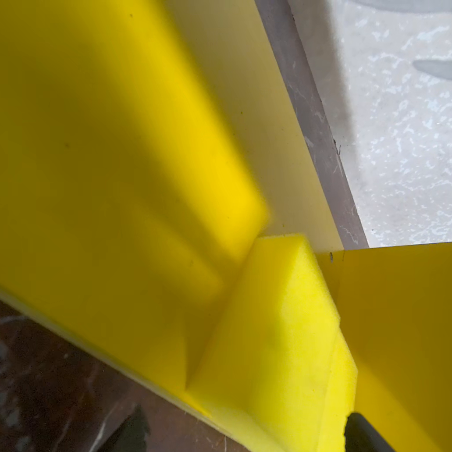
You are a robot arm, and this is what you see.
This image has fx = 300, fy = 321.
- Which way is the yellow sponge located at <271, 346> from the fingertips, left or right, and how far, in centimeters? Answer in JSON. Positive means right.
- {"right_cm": 1.2}
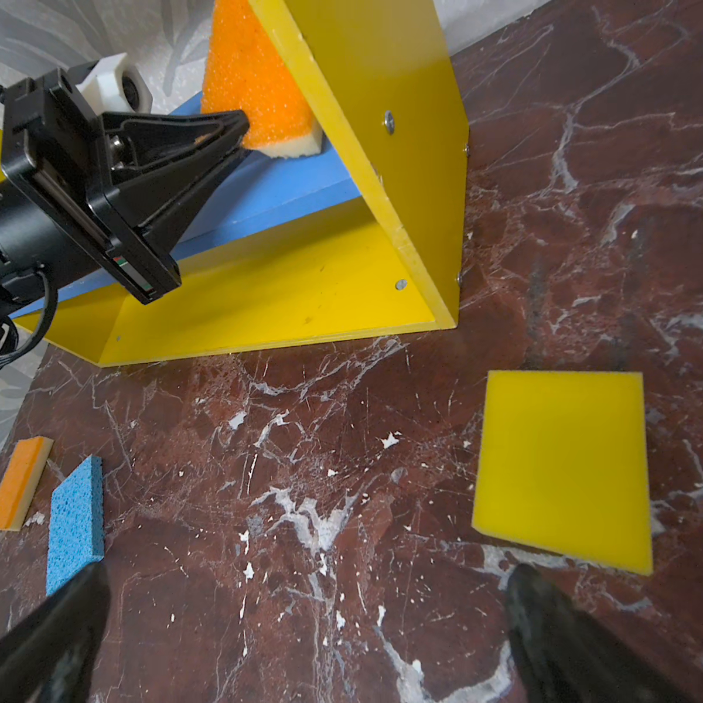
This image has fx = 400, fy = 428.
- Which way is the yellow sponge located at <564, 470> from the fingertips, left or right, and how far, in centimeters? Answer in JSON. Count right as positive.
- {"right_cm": 13.2}
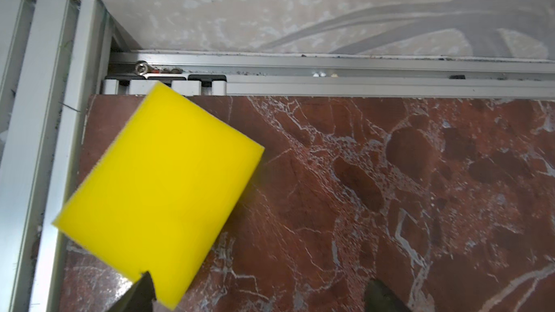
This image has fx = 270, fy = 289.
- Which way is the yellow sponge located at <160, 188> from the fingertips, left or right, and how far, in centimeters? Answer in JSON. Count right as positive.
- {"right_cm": -4.7}
